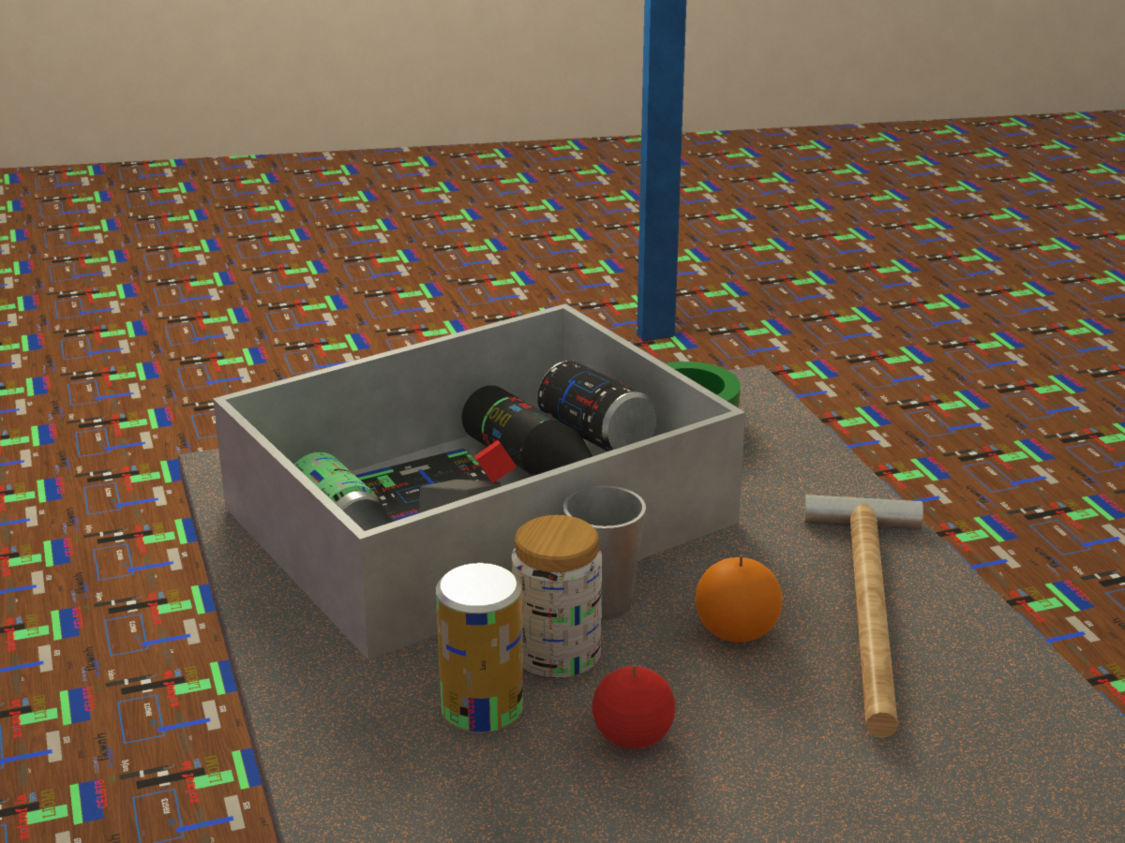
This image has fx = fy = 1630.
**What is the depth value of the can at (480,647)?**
Approximately 1.25 m.

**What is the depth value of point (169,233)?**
Approximately 4.14 m.

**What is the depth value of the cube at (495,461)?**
Approximately 1.53 m.

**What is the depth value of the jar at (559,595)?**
Approximately 1.31 m.

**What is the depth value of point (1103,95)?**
Approximately 5.03 m.

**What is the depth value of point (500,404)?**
Approximately 1.65 m.

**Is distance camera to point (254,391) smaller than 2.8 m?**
Yes

